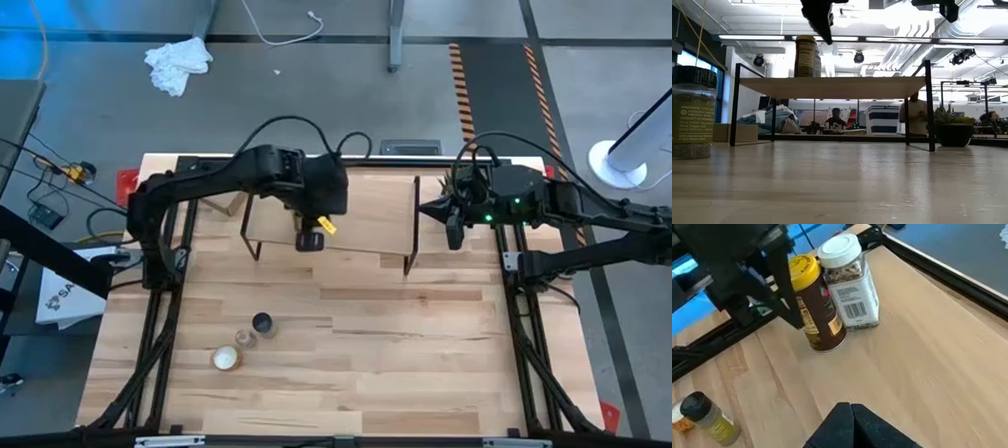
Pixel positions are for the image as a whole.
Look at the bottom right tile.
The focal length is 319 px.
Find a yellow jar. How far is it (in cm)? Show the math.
Location: (817, 309)
Edges: (795, 255), (832, 348)
Span in the image = sqrt((832 - 795)^2 + (348 - 255)^2) = 100 px
Actual span: about 11.6 cm
Depth = focal length * actual span / span in the image = 319 * 11.6 / 100 = 37.0 cm
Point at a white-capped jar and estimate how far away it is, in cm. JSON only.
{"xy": [851, 280], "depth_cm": 34.1}
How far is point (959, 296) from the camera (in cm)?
57.7
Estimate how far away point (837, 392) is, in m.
0.344
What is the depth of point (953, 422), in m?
0.274
